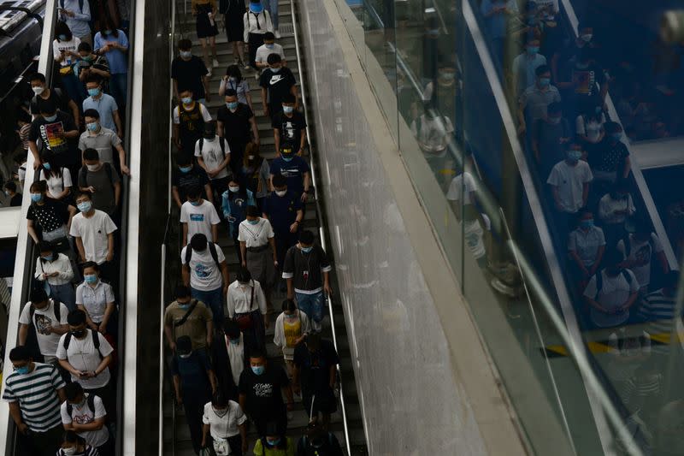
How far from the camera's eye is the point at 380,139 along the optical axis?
15.6 feet

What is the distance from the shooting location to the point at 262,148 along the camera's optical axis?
12031 mm

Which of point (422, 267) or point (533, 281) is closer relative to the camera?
point (533, 281)

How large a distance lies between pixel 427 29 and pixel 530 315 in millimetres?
1865

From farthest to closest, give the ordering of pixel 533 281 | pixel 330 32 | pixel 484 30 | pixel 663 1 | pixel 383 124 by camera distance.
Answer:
pixel 330 32, pixel 383 124, pixel 484 30, pixel 533 281, pixel 663 1

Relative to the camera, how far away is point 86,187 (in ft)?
32.2

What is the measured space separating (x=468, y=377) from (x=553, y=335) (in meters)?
0.75

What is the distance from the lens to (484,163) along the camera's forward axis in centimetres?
262

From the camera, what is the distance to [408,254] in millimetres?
3785

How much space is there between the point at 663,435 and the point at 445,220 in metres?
1.98

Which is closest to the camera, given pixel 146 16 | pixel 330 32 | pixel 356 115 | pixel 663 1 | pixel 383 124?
pixel 663 1

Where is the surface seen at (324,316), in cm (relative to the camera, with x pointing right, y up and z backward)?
(-20, -100, -1016)

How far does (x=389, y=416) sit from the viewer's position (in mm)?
5352

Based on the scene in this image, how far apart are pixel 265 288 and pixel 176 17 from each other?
616 cm

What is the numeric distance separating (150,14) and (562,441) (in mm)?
11628

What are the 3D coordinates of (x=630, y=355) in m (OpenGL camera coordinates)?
(0.47, -0.21, -1.47)

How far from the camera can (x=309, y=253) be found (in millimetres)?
9062

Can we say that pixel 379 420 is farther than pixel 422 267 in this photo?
Yes

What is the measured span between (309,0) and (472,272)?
8918 mm

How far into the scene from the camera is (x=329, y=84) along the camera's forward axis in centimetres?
849

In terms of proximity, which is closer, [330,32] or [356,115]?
[356,115]

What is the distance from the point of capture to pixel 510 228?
2.35 metres

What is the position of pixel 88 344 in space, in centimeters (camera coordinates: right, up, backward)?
(-246, -113, -869)
